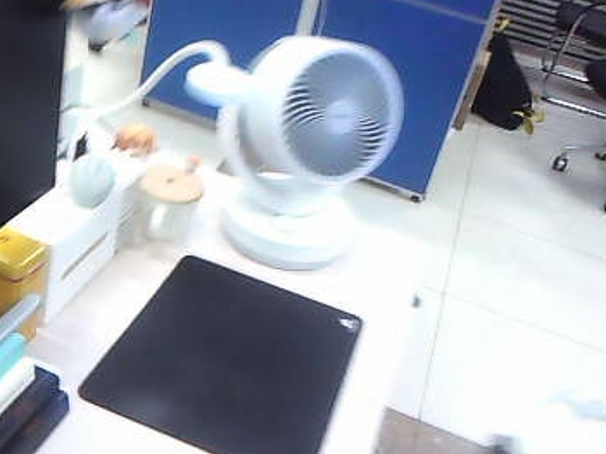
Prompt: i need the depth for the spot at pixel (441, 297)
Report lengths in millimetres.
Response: The camera is 2530 mm from the spot at pixel (441, 297).

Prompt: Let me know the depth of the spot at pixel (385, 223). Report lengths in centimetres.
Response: About 284 cm.

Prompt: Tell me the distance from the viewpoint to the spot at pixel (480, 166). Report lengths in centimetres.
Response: 343 cm or so.

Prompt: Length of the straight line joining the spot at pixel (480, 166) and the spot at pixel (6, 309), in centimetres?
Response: Best guess: 283 cm.

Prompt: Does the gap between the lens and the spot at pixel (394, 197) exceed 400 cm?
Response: no

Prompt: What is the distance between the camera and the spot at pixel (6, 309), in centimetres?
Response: Estimated at 83 cm.

